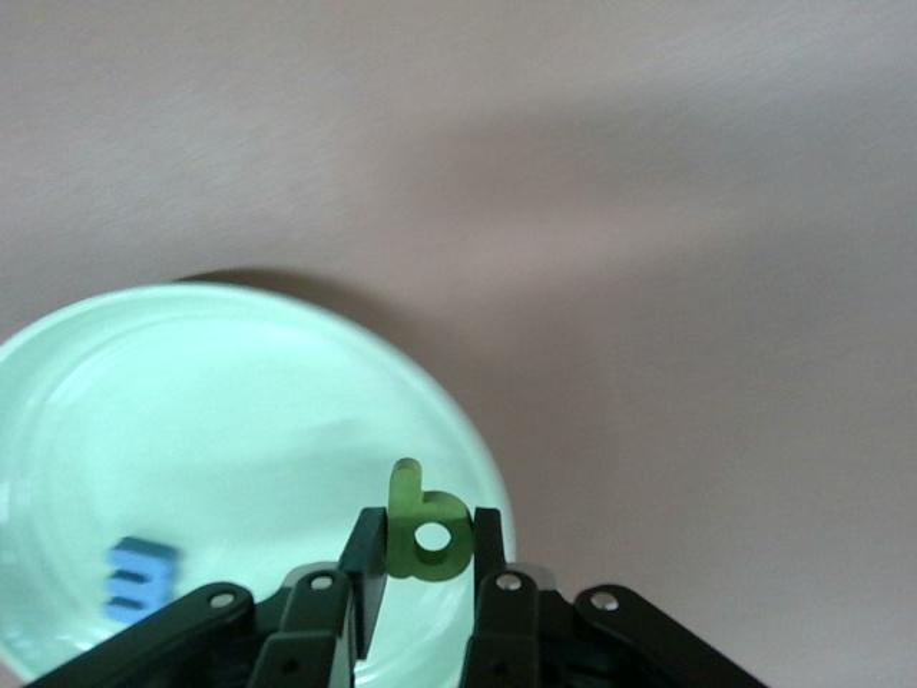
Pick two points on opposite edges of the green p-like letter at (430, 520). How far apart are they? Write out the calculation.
Actual size: about 2.2 cm
Endpoints: (389, 520), (470, 520)
Size in pixels = 470 - 389 = 81 px
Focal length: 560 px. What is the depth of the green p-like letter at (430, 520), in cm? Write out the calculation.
Distance = focal length * actual size / size in pixels = 560 * 2.2 / 81 = 15.2 cm
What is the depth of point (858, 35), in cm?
17.3
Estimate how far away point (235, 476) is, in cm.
21.2
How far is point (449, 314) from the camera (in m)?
0.198
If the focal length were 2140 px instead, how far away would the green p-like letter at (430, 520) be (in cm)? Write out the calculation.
Distance = focal length * actual size / size in pixels = 2140 * 2.2 / 81 = 58.1 cm
